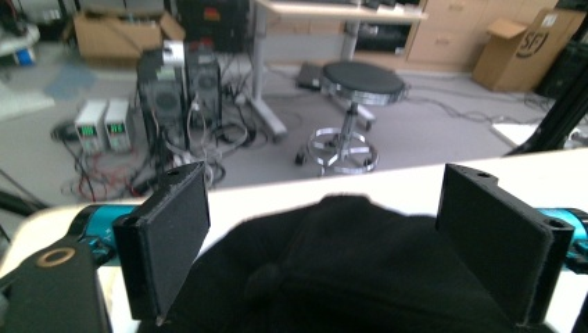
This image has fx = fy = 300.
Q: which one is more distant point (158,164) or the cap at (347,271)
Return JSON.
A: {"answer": "point (158,164)"}
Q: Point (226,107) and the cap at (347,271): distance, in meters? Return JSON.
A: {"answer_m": 1.707}
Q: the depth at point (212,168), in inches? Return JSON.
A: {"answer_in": 51.8}
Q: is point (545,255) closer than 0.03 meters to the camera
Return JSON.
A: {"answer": false}
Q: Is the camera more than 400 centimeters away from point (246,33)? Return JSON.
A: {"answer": false}
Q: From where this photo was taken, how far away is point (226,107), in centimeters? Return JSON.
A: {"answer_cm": 174.5}
